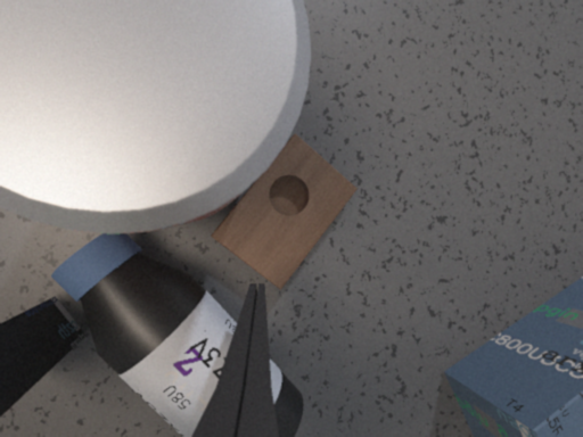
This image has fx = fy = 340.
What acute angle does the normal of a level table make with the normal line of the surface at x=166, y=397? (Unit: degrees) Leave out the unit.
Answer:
27
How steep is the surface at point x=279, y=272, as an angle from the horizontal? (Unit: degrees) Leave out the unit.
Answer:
0
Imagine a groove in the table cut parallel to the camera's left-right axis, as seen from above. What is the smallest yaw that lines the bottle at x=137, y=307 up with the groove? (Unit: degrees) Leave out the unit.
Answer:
49
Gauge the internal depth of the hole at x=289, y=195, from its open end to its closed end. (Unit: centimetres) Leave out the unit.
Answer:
0.8
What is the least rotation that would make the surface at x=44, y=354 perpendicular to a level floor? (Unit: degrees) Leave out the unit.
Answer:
0
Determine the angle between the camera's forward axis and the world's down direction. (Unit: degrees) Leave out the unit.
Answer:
13
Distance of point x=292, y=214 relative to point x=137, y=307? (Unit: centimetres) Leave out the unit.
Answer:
8.4
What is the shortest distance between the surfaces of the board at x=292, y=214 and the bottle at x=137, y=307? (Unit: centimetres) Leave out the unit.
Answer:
1.9
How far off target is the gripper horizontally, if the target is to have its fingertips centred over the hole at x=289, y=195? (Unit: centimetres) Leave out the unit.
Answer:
4.3
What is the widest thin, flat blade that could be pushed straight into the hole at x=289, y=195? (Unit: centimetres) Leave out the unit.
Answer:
2.0
